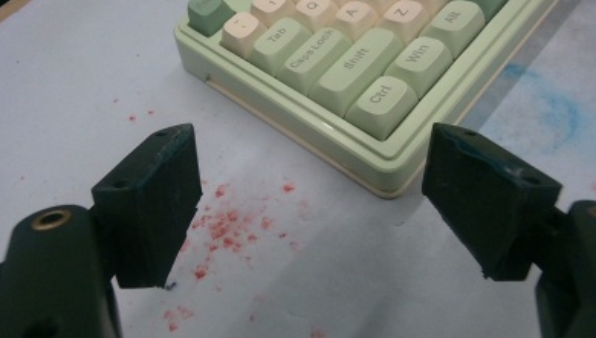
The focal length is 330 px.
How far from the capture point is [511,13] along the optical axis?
0.439 feet

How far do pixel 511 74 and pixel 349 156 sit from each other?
0.085 meters

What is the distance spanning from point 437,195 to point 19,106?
0.270 m

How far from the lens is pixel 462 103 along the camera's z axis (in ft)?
0.419

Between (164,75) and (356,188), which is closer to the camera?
(356,188)

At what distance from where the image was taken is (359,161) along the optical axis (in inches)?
4.80

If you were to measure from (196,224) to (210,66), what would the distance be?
0.257 feet

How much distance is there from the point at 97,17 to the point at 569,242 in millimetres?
319

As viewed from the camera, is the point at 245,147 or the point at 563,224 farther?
the point at 245,147

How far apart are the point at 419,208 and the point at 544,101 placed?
0.069 meters

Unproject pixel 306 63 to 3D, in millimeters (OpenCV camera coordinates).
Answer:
(3, -43, 135)

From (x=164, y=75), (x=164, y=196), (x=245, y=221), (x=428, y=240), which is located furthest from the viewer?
(x=164, y=75)

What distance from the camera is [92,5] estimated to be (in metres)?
0.272

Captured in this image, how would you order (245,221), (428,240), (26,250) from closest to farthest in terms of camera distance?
(26,250) < (428,240) < (245,221)

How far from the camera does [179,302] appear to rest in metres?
0.131

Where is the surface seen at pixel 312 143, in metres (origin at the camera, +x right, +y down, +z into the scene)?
(0.006, -0.011, 0.143)

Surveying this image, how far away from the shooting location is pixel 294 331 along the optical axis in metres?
0.116

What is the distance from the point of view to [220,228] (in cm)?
14.3

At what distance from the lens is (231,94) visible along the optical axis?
17.6cm

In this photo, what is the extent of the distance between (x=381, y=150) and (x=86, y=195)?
0.151 m

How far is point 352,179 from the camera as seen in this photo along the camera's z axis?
0.139m

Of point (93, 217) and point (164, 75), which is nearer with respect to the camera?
point (93, 217)

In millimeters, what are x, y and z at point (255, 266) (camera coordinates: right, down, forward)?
(-17, 39, 131)
